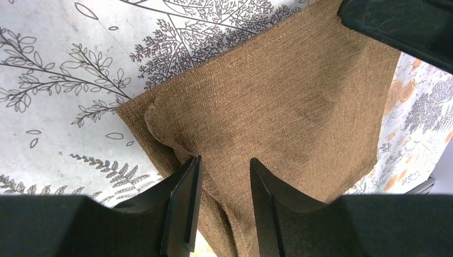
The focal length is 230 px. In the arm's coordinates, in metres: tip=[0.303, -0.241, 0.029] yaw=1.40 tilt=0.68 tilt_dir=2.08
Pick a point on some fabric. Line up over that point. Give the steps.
Fabric: at (280, 105)
Going straight down, the gripper lands at: (215, 152)
Error right in the image ≈ 0.055 m
Error up in the image ≈ 0.024 m
Image right, in the arm's axes = (cos(yaw), sin(yaw)) = (cos(1.40), sin(1.40)) = (0.170, 0.985)
Image up, in the arm's axes = (-sin(yaw), cos(yaw)) = (-0.985, 0.170)
Move = error right × image right + error up × image up = 0.055 × (0.170, 0.985) + 0.024 × (-0.985, 0.170) = (-0.014, 0.058) m
New position = tip + move = (0.303, -0.241) + (-0.014, 0.058) = (0.289, -0.183) m
Distance to move = √((-0.014)² + 0.058²) = 0.060 m
Already lined up (within 0.02 m)? 0.060 ≥ 0.02, so no
